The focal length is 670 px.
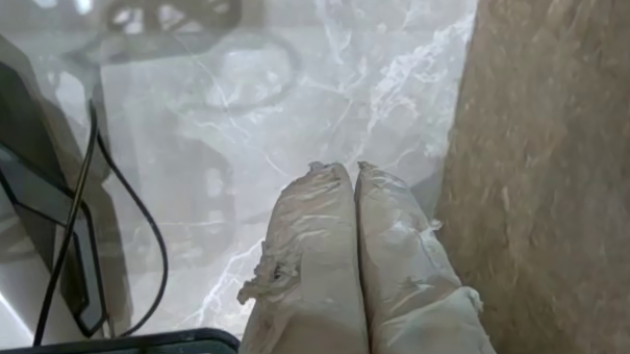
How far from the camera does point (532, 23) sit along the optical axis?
2.106ft

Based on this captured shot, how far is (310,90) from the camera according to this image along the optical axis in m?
0.752

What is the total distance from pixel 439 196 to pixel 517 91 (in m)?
0.233

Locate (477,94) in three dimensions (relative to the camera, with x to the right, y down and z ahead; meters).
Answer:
(0.178, -0.090, 0.755)

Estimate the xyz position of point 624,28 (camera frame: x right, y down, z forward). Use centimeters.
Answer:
(23.4, -11.2, 52.6)

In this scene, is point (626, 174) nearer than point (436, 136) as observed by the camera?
Yes

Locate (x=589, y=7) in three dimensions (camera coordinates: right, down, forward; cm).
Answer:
(22.2, -13.6, 56.2)

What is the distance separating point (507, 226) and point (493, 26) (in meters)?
0.208

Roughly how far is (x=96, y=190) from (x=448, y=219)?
0.431 metres

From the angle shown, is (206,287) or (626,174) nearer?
(626,174)

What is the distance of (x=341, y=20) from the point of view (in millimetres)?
711

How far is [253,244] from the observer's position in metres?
0.856

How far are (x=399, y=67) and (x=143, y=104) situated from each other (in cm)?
28.2

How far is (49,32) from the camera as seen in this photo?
0.656m

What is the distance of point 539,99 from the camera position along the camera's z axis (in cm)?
64.0

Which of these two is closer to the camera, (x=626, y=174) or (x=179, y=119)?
(x=626, y=174)

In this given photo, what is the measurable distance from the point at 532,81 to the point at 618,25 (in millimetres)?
124

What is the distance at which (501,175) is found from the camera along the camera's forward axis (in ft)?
2.359

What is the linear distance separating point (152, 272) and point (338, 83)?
0.339 metres

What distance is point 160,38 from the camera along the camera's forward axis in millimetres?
682

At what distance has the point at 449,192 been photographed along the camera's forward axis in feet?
2.788
